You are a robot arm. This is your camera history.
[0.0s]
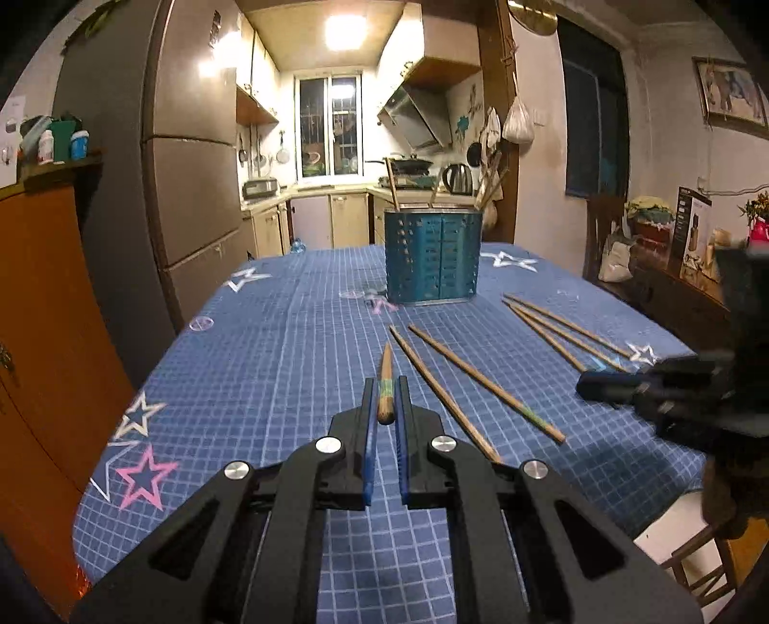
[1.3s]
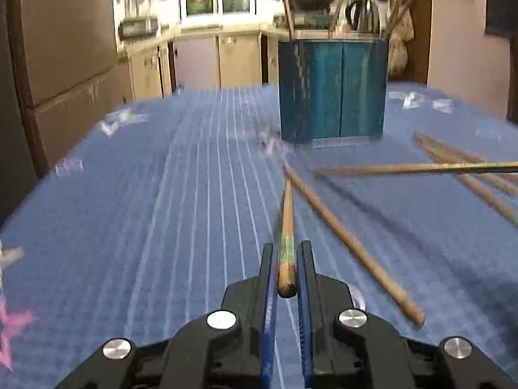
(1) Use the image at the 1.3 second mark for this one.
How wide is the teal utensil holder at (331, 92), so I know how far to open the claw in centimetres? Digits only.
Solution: 14.3
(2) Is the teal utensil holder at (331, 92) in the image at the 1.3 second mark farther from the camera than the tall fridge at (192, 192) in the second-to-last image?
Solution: nope
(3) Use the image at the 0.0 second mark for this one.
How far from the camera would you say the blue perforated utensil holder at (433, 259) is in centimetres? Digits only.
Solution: 41.4
